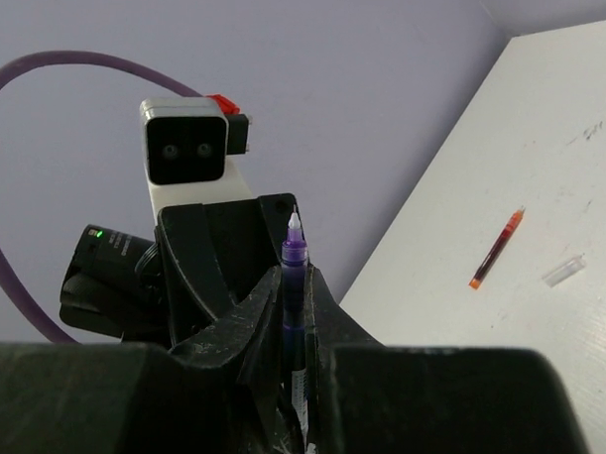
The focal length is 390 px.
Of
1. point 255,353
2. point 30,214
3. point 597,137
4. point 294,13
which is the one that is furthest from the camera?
point 294,13

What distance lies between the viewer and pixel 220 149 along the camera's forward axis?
0.216m

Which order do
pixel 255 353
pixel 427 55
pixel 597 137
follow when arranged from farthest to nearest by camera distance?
pixel 427 55 > pixel 597 137 > pixel 255 353

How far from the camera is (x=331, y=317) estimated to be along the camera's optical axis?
0.096m

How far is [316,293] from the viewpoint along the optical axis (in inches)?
4.55

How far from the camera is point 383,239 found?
2.356 ft

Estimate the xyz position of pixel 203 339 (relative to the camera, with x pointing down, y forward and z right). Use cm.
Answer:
(2.4, 8.2, -2.1)

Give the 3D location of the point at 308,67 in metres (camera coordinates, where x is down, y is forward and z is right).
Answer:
(-0.252, 0.618, 0.010)

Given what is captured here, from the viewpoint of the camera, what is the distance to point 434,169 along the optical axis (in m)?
0.687

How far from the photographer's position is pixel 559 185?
47.3cm

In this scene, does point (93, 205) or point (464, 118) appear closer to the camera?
point (93, 205)

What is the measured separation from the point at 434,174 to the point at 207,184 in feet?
1.787

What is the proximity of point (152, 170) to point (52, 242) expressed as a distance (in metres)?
0.461

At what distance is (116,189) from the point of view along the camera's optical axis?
57.6 cm

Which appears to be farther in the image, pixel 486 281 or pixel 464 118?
pixel 464 118

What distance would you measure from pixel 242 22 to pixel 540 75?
45.6 centimetres

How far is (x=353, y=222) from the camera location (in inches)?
28.28

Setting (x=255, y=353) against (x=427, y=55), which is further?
(x=427, y=55)

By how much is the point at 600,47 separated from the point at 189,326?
637 mm

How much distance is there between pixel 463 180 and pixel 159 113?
535 millimetres

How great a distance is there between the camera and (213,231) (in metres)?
0.203

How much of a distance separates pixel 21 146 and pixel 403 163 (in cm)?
59.5

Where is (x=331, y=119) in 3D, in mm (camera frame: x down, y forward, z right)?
(-180, 653, 48)
